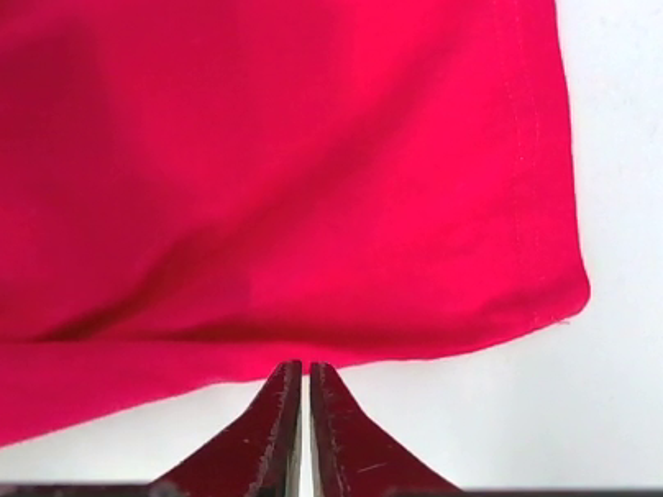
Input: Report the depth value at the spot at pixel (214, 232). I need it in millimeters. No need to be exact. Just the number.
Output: 181
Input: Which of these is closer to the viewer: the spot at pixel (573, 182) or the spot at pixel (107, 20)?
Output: spot at pixel (107, 20)
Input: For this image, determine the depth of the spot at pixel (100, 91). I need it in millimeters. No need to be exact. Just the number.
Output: 162
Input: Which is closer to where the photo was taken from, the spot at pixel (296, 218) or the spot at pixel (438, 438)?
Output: spot at pixel (296, 218)
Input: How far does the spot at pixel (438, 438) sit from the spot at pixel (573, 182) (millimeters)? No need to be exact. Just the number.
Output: 99
